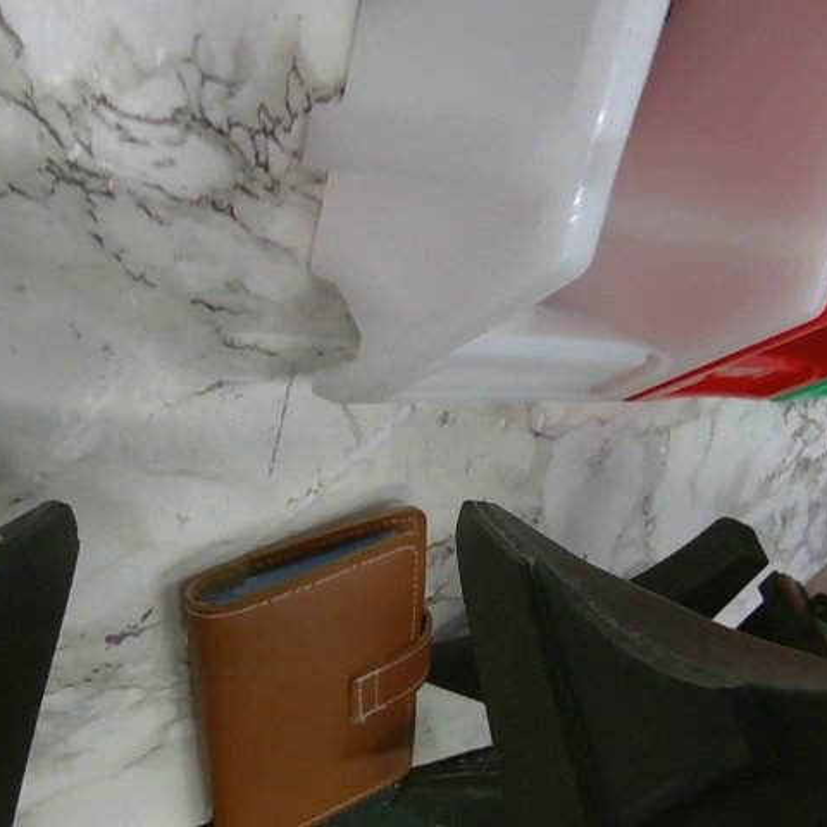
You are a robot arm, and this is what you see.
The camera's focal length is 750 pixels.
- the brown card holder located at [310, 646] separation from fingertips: 0.077 m
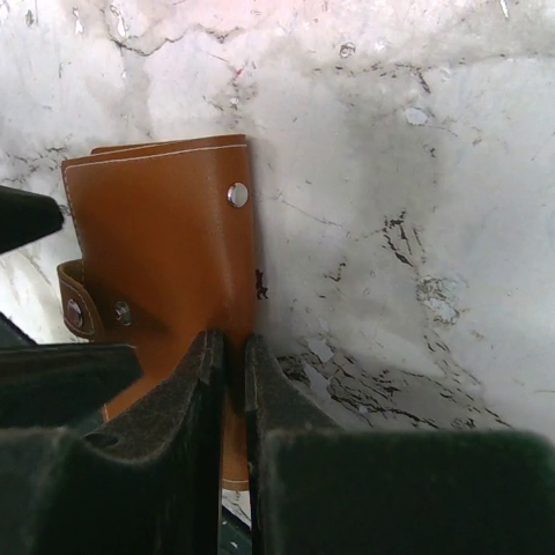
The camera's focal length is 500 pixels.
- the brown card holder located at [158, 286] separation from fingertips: 0.030 m
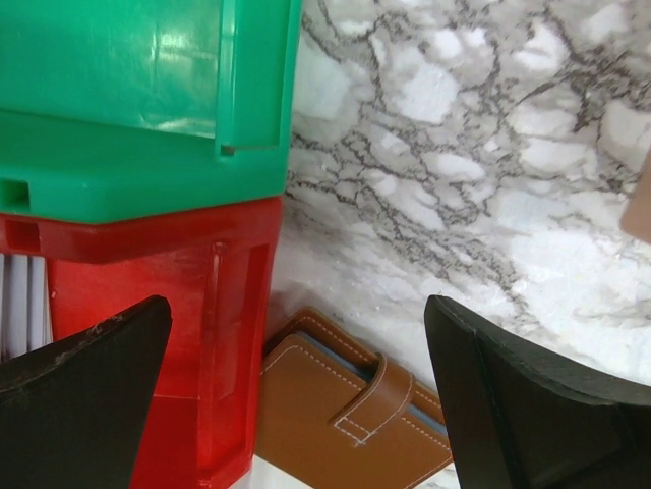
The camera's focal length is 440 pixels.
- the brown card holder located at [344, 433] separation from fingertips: 0.079 m
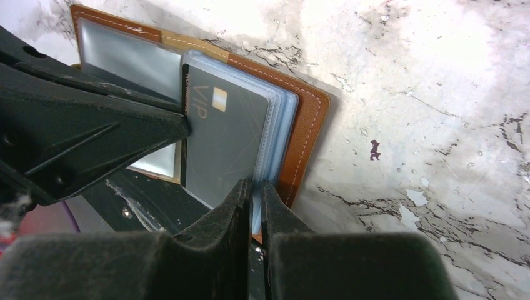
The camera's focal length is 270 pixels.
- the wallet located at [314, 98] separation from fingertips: 0.057 m
